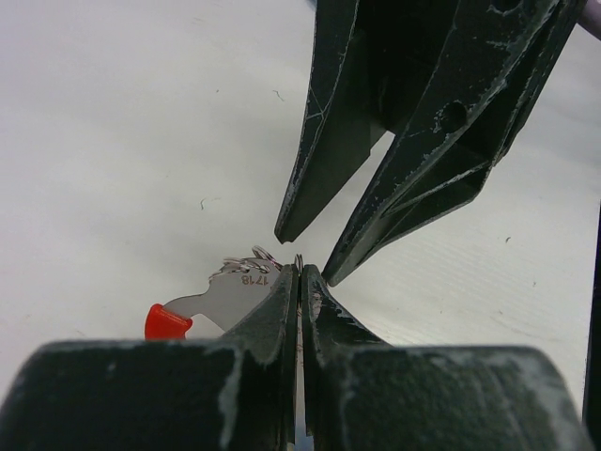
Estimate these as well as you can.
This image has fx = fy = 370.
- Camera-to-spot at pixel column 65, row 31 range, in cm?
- 37.3 centimetres.
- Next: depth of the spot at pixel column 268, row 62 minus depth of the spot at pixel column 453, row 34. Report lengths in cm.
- 27.4 centimetres.
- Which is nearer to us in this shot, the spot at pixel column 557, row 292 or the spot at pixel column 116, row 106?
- The spot at pixel column 557, row 292.
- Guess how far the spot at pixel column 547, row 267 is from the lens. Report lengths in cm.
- 28.7 centimetres.
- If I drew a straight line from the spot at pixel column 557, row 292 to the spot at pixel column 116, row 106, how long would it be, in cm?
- 40.3 centimetres.
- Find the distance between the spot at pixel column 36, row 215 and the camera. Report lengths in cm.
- 27.9 centimetres.
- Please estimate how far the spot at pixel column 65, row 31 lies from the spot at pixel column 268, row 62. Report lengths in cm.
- 21.2 centimetres.
